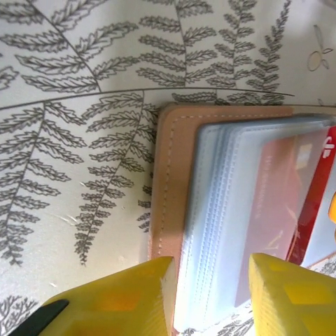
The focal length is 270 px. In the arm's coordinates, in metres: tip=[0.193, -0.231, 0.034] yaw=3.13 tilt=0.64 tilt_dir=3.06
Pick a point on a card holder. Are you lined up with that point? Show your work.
Card holder: pixel (169, 203)
Going straight down, the gripper lands at: (196, 251)
Offset right in the image ≈ -0.007 m
Offset up in the image ≈ 0.022 m
Image right, in the arm's axes = (cos(yaw), sin(yaw)) = (cos(3.13), sin(3.13)) = (-1.000, 0.012)
Image up, in the arm's axes = (-sin(yaw), cos(yaw)) = (-0.012, -1.000)
Move = offset right · image right + offset up · image up = -0.007 · (-1.000, 0.012) + 0.022 · (-0.012, -1.000) = (0.007, -0.022) m
Goal = tip + move = (0.193, -0.231) + (0.007, -0.022) = (0.200, -0.253) m
Length of the move = √(0.007² + (-0.022)²) = 0.023 m
Lined up (within 0.02 m)? 0.023 ≥ 0.02, so no
